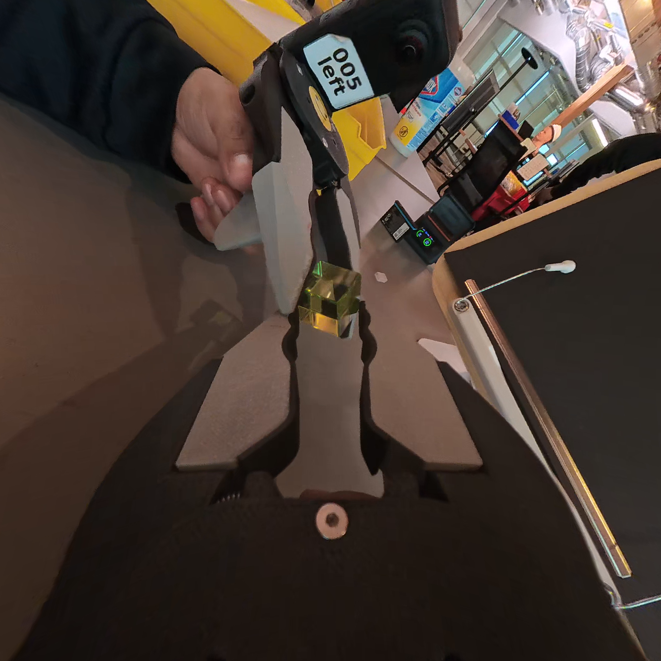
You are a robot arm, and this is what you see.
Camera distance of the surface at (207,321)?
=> 193 mm
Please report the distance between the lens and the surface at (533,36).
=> 4990 mm
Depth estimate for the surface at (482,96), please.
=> 1584 mm
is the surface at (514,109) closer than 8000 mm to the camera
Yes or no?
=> yes
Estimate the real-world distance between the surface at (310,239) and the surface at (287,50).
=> 136 mm
